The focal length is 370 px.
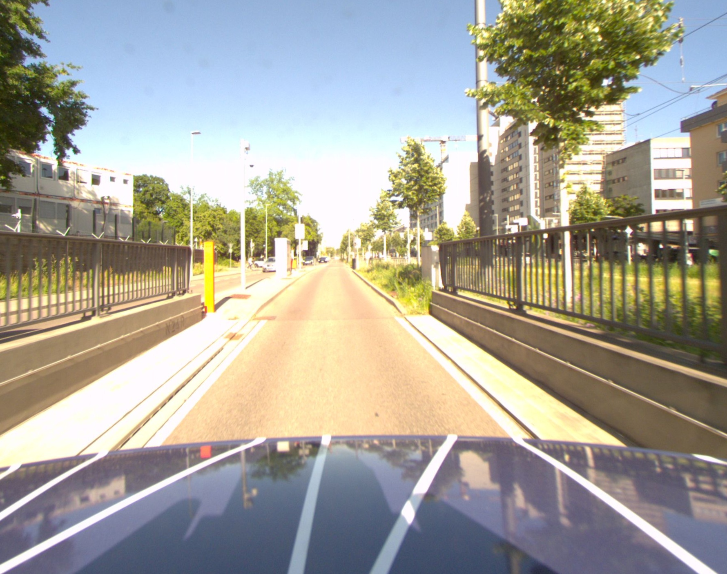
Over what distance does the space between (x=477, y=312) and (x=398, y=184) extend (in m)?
10.2

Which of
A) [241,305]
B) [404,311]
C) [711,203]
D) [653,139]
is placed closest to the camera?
[404,311]

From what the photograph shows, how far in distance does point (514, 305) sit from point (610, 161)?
294 ft

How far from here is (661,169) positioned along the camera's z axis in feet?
222

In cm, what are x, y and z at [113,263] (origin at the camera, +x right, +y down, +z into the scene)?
(-346, -31, 480)

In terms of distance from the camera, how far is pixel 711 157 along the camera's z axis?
39307mm

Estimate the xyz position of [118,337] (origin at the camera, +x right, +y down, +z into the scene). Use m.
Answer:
(-3.21, 0.67, 4.64)

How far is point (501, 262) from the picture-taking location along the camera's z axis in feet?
17.4

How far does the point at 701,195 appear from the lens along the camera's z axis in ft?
134

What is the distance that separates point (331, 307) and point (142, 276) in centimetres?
530

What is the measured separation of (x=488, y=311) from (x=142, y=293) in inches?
214

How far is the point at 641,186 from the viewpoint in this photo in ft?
231

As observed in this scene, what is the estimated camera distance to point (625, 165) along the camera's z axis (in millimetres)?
73312

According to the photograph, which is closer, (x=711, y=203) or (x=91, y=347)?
(x=91, y=347)

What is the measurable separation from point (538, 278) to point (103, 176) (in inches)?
1333

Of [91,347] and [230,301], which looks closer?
[91,347]

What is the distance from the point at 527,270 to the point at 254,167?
10.4 metres

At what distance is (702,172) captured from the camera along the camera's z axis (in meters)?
40.4

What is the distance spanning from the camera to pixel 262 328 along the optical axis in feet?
25.4

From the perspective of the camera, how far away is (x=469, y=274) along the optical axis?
6.36 metres

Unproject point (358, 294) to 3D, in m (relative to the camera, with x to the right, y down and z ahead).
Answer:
(-0.22, 0.23, 13.02)

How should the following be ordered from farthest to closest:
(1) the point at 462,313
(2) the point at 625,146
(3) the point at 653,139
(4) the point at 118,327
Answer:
1. (2) the point at 625,146
2. (3) the point at 653,139
3. (1) the point at 462,313
4. (4) the point at 118,327

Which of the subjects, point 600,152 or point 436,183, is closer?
point 436,183
